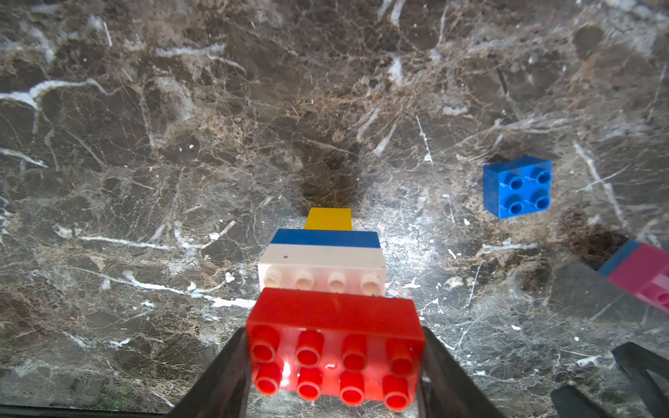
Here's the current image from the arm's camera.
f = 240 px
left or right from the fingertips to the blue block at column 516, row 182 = right
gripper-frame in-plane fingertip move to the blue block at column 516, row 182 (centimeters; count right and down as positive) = [11.9, -3.5]
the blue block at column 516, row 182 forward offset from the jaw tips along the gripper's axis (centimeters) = 8.0
